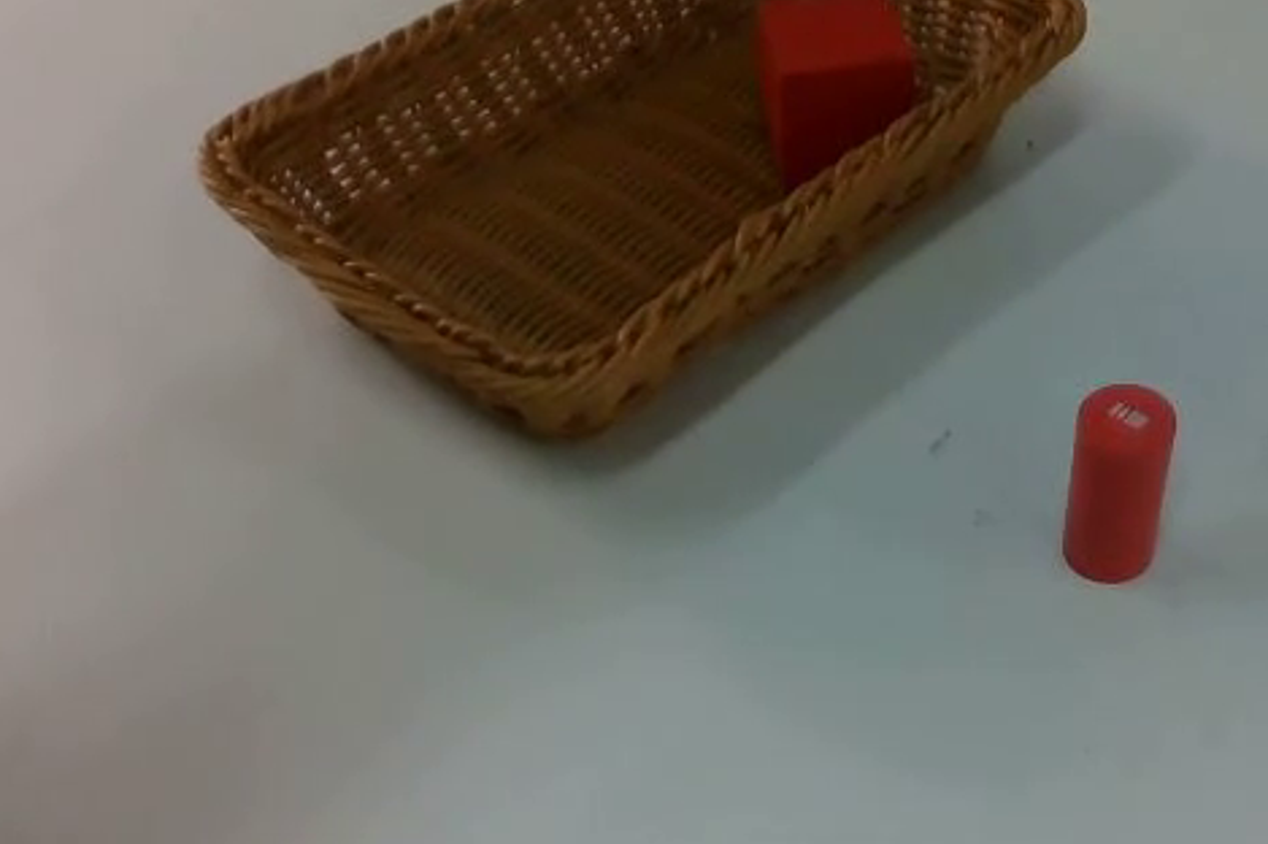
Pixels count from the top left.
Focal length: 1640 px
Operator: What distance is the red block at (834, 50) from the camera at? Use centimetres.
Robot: 59.3 cm
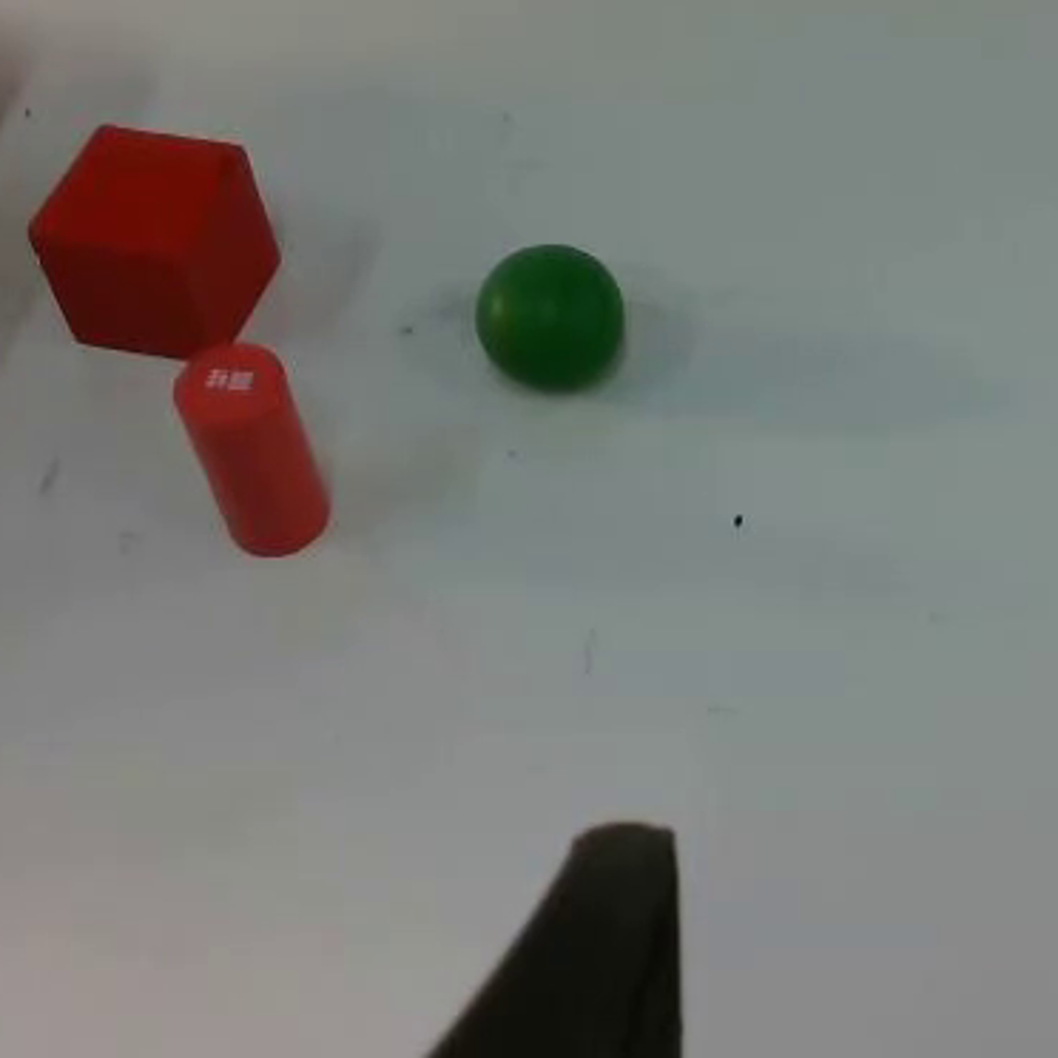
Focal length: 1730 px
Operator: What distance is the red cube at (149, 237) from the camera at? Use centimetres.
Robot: 50.6 cm
